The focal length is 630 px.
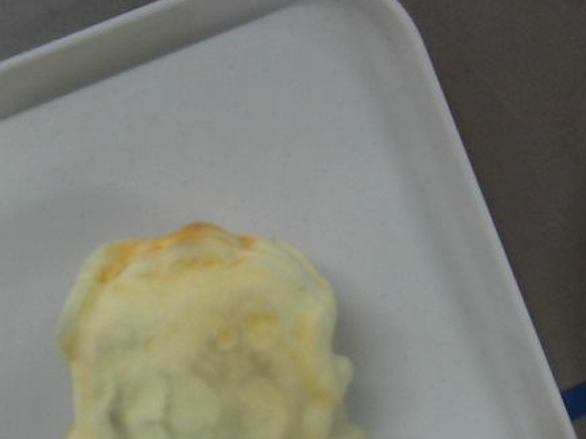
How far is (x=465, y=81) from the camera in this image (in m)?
0.186

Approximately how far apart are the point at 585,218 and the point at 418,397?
74mm

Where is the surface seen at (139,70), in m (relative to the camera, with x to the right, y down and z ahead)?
(-0.042, -0.040, 0.172)

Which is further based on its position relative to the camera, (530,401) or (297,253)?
(530,401)

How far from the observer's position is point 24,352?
168 mm

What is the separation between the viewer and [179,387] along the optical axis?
131mm

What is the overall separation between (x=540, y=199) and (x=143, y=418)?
12.9 centimetres

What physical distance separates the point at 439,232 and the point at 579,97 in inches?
2.33

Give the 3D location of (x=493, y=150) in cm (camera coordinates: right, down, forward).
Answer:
(5.9, -2.0, 18.7)

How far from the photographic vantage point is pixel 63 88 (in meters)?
0.170

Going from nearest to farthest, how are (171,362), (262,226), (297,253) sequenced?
(171,362)
(297,253)
(262,226)

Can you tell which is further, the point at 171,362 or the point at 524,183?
the point at 524,183

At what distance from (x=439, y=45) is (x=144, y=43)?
83 mm

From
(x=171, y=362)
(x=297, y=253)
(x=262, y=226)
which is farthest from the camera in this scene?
(x=262, y=226)

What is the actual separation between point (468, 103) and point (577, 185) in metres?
0.042

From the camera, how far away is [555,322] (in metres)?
0.188

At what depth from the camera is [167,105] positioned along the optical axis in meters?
0.173

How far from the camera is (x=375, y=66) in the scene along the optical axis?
17.8 centimetres

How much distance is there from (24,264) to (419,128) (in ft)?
0.378

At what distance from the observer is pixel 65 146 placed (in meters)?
0.170

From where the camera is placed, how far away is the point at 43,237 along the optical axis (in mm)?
169

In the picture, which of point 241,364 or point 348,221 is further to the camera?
point 348,221

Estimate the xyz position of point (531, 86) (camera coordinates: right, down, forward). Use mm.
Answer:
(70, -39, 188)
